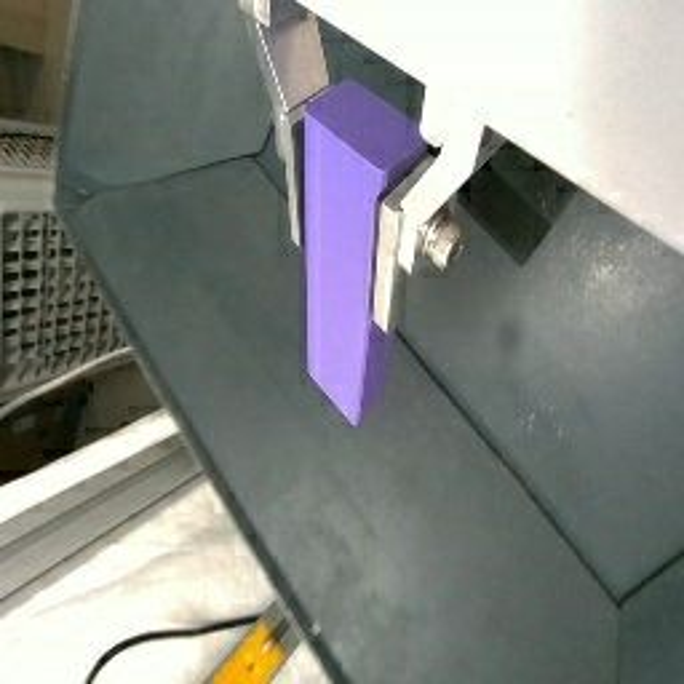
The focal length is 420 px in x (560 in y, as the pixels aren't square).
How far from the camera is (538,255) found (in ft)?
1.171

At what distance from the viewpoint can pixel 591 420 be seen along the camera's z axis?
354mm

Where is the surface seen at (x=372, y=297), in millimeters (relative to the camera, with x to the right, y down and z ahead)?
(13, -11, 139)

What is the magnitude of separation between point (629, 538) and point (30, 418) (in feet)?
8.300

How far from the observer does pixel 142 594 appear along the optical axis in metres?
0.395

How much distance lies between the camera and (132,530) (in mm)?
422

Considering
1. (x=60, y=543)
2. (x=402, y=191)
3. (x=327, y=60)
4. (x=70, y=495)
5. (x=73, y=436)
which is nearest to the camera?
(x=402, y=191)

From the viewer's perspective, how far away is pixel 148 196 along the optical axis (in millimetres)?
495

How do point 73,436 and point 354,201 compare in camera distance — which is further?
point 73,436

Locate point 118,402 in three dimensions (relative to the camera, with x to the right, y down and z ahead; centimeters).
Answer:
(-104.9, 22.0, 201.9)

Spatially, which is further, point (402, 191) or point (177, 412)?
point (177, 412)

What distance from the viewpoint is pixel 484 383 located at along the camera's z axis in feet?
1.307

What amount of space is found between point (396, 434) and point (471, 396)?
7.9 centimetres

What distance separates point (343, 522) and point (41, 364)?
1.174 m

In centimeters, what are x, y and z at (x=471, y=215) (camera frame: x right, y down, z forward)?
(11.6, -8.0, 35.0)

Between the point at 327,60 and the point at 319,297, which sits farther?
the point at 327,60

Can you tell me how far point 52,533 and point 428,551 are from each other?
33.2 centimetres

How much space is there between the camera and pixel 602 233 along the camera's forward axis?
330 mm

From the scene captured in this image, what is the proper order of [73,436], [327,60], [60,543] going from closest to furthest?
[60,543]
[327,60]
[73,436]

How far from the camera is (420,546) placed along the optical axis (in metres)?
0.372

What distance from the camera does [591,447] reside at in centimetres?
35.6

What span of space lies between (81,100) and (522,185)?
0.462 m

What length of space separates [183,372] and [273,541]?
0.159 meters
